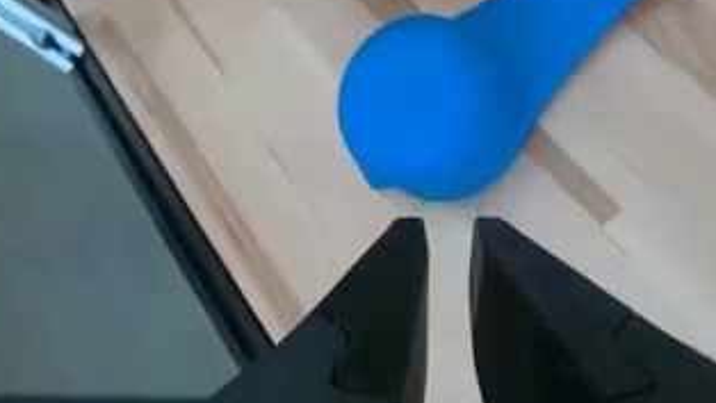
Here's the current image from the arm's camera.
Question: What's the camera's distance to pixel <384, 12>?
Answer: 29.4 cm

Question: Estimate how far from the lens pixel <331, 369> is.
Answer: 6.4 cm

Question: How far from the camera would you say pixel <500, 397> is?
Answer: 9.1 cm

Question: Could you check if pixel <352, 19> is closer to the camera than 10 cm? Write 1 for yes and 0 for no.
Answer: 0

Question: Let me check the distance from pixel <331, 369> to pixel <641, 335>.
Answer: 3.0 cm

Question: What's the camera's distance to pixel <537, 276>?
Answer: 8.4 cm

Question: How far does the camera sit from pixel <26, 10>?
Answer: 39.9 cm

